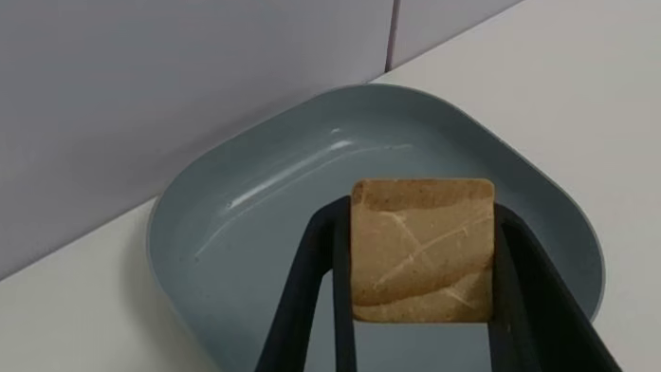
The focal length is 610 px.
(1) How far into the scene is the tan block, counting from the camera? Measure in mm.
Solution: 110
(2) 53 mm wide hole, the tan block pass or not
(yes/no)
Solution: Yes
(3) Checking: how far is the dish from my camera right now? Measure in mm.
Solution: 220
